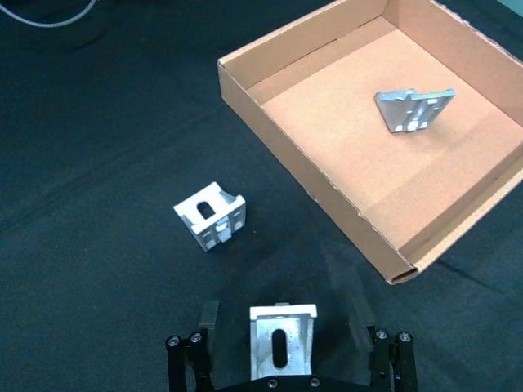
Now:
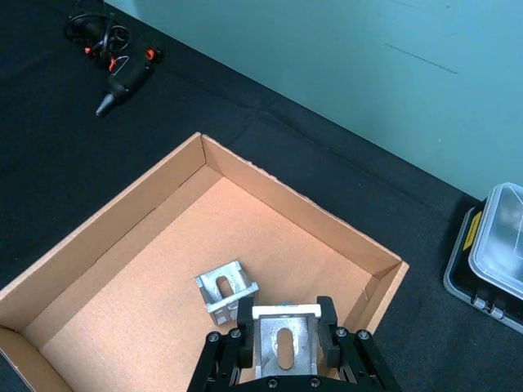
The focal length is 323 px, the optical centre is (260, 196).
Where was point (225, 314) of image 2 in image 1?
[407, 120]
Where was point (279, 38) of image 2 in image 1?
out of view
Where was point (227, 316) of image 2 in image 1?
[406, 123]
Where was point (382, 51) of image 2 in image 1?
out of view
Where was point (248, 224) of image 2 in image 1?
[418, 70]
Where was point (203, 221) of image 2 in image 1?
[378, 58]
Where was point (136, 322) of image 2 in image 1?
[323, 116]
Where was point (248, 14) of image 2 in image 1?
out of view
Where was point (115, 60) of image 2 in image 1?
out of view
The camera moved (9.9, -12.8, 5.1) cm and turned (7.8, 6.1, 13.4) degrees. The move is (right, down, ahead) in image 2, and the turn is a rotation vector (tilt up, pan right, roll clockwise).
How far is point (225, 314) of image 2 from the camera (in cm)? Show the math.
Same point in image 1: (407, 120)
Lens distortion: small
With the camera's turn undone = (407, 120) rotated by (-7.8, -6.1, -13.4) degrees = (349, 141)
Shift in y = 141 - 314 = -173 px
Pixels from centre = 141 - 196 = -55 px
Depth = (focal length × move down - pixels from centre × move ahead) / shift = (323 × (-12.8) - (-55) × 5.1) / (-173) = (-4134.4 - (-280.5)) / (-173) = -3853.9 / (-173) = 22.3 cm
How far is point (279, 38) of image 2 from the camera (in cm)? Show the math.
Same point in image 1: out of view, so can't triangulate
Depth by eye ≈ 66.0 cm
